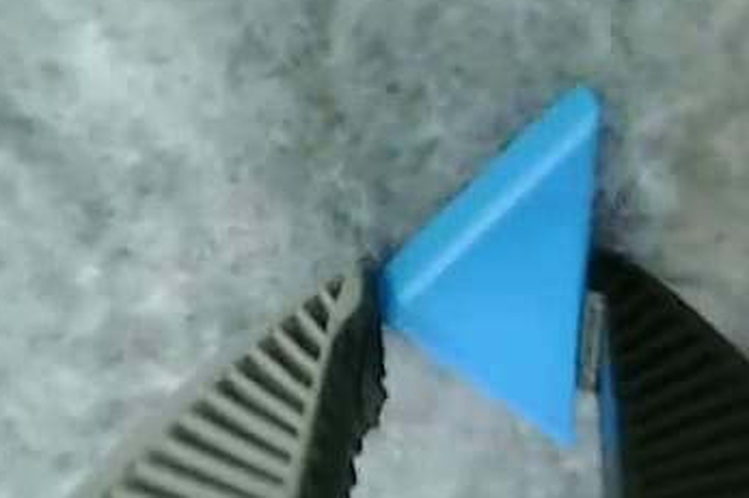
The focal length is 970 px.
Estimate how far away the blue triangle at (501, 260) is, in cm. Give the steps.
Physical size ≈ 2.3 cm
Opposite edges: (395, 252), (587, 268)
Apparent size = √((587 - 395)² + (268 - 252)²) = 193 px
Distance = focal length · physical size / apparent size = 970 · 2.3 / 193 = 11.6 cm
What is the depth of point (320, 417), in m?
0.097
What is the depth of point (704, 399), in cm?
9.9
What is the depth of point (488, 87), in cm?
10.6
